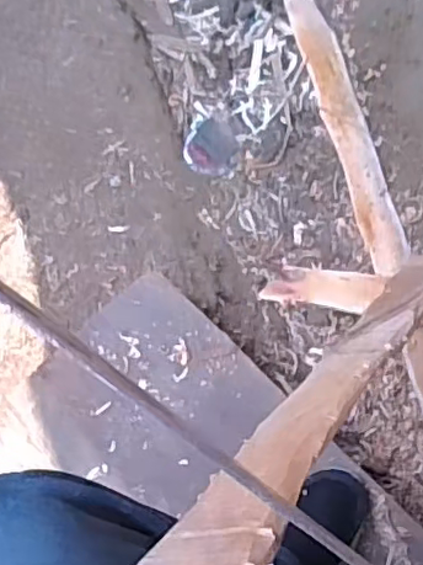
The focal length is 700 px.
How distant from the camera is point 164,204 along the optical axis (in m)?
1.056

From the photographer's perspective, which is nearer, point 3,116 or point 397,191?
point 397,191

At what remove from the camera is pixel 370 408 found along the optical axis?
3.046ft

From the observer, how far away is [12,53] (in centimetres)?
119.5

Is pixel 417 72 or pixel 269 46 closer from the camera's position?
pixel 417 72

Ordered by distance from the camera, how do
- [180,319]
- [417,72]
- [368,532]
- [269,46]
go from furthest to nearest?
[269,46], [417,72], [180,319], [368,532]

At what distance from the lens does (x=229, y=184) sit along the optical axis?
109.1 centimetres

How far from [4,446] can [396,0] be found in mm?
804

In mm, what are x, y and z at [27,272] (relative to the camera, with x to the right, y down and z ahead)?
(-250, -5, 1045)

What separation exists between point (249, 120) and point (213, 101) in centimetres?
6.1

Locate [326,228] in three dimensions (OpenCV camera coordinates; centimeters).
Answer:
(16.8, -7.5, 102.9)

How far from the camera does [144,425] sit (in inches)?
31.89

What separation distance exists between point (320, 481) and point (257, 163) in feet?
1.849

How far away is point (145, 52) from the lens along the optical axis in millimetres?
1163

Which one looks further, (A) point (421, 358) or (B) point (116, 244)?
(B) point (116, 244)

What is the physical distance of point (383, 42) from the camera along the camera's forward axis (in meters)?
1.061

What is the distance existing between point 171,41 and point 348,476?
29.96 inches

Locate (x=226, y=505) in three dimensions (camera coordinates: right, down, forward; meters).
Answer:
(0.007, 0.112, 0.343)

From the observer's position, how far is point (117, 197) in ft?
3.490

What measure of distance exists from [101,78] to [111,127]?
0.263 ft

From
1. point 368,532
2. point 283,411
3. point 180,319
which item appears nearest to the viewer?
point 283,411

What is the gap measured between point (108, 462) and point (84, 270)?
0.313 meters

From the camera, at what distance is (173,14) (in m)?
1.216
